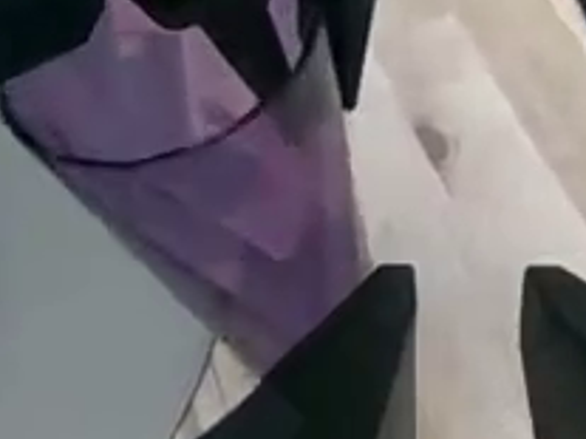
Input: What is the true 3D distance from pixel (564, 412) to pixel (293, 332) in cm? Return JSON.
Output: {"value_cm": 21.7}
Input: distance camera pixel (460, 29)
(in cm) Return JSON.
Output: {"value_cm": 43.2}
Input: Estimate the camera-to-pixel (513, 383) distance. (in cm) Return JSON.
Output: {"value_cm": 32.9}
